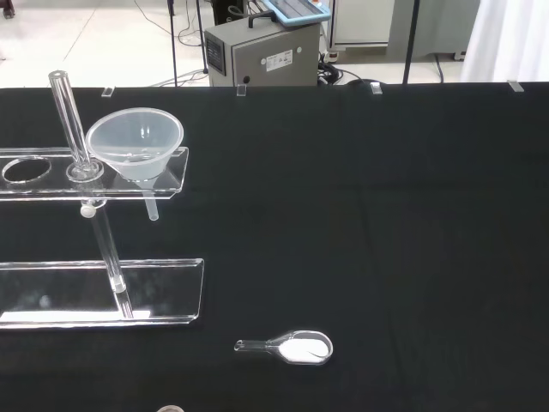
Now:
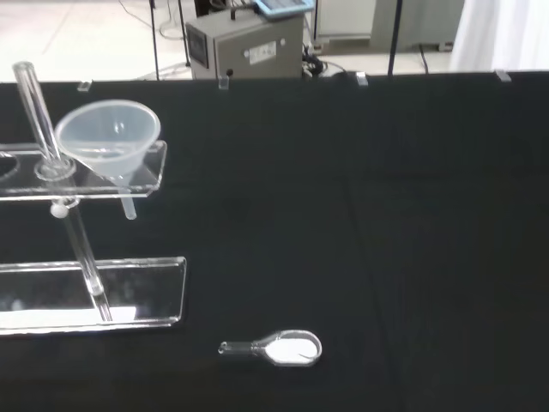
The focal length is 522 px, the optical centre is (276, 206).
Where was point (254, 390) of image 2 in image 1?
[268, 386]
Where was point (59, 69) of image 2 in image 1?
[80, 74]
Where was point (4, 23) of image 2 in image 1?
[27, 29]
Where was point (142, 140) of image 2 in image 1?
[167, 145]
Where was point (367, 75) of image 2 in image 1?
[382, 84]
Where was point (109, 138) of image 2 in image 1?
[136, 143]
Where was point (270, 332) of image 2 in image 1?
[283, 332]
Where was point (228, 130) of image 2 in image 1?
[245, 136]
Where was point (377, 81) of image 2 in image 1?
[391, 90]
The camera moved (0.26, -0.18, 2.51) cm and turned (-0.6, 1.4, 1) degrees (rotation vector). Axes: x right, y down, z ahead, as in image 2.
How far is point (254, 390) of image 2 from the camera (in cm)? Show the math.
In image 1: (268, 386)
Lens distortion: small
Corrected for the turn = (268, 386) rotated by (0.6, -1.4, -1) degrees = (258, 380)
Shift in y = 380 - 390 = -10 px
Pixels from centre = 380 - 206 = 174 px
Depth = (focal length * move down - pixels from centre * move ahead) / shift = (522 * (-0.18) - 174 * 2.51) / (-10) = (-93.96 - 436.74) / (-10) = -530.7 / (-10) = 53.1 cm
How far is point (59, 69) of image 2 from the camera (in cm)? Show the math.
In image 1: (80, 74)
Lens distortion: small
Corrected for the turn = (80, 74) rotated by (0.6, -1.4, -1) degrees = (62, 70)
Shift in x = 62 - 59 = 3 px, too small to triangulate
Depth by eye: about 246.8 cm
